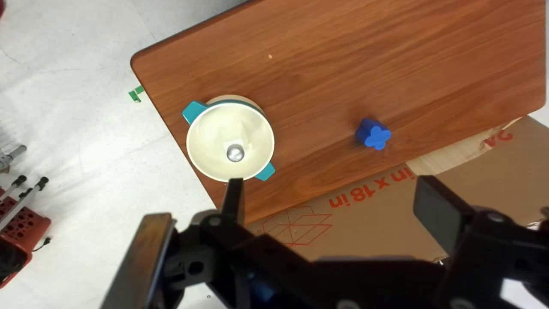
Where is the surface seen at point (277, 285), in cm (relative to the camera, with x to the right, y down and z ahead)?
(0.0, 3.3, 8.0)

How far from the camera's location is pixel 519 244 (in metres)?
0.108

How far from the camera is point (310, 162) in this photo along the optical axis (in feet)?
1.768

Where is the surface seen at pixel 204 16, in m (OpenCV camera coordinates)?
(-0.246, -0.483, 1.089)

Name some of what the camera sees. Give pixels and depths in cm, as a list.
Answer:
- salt cellar (235, 152): 42.6 cm

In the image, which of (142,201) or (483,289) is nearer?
(483,289)

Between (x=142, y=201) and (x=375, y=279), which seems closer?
(x=375, y=279)

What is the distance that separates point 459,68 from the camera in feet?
1.609

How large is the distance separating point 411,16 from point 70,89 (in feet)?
3.898

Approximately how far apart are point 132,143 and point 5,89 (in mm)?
462

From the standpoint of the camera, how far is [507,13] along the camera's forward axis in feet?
1.515

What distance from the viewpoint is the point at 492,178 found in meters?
0.500

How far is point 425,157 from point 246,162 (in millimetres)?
321

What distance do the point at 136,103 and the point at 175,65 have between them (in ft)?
2.835

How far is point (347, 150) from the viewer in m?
0.535

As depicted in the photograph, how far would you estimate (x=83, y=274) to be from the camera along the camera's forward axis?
159.4 cm

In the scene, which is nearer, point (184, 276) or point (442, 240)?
point (184, 276)

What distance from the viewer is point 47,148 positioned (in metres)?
1.264
